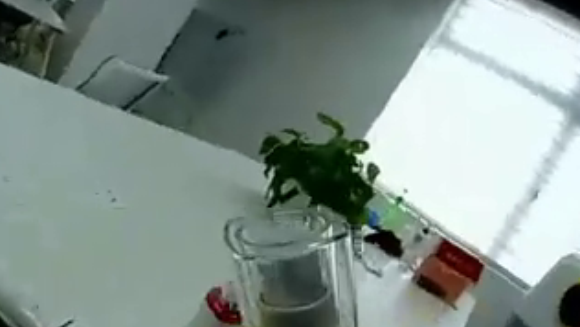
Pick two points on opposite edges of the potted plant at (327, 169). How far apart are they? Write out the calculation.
Actual size ~ 35.9 cm
Opposite edges: (259, 149), (374, 183)
Size in pixels = sqrt((374 - 259)**2 + (183 - 149)**2) = 120 px
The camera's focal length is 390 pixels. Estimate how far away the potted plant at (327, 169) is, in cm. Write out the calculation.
Depth = focal length * actual size / size in pixels = 390 * 35.9 / 120 = 116.7 cm
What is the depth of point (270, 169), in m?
1.226
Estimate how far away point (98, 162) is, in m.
0.722
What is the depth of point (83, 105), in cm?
96.4
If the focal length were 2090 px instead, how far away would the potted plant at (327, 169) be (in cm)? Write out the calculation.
Depth = focal length * actual size / size in pixels = 2090 * 35.9 / 120 = 625.3 cm
